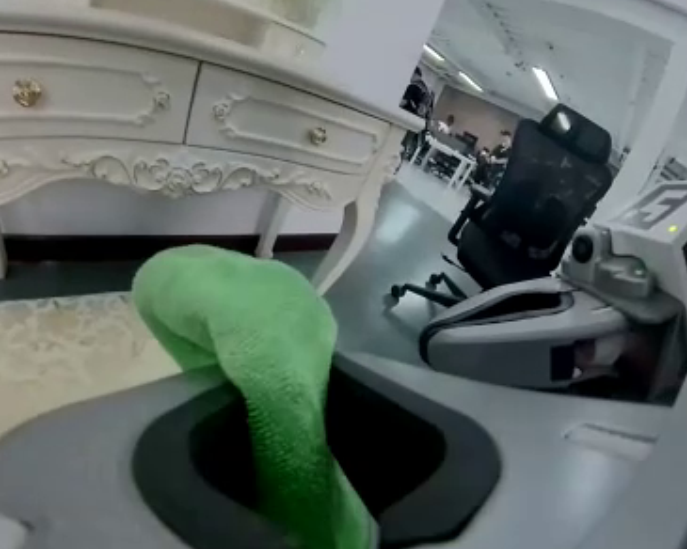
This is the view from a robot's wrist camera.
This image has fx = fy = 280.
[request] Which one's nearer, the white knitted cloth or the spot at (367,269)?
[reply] No white knitted cloth in view, so I can't say.
